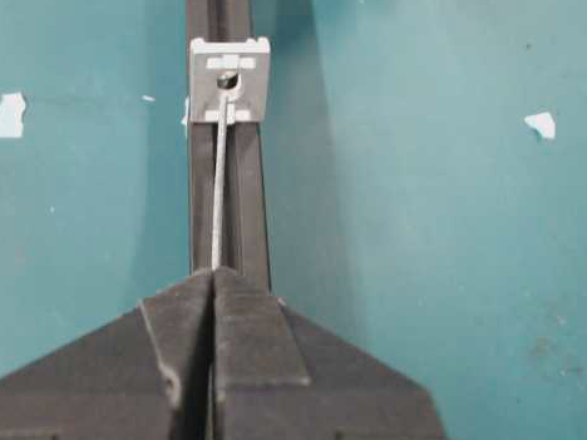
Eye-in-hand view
Edge to edge, how wide is the white clamp block? Roughly is fine. Reply in plain English.
The physical width of the white clamp block comes out to 0.02 m.
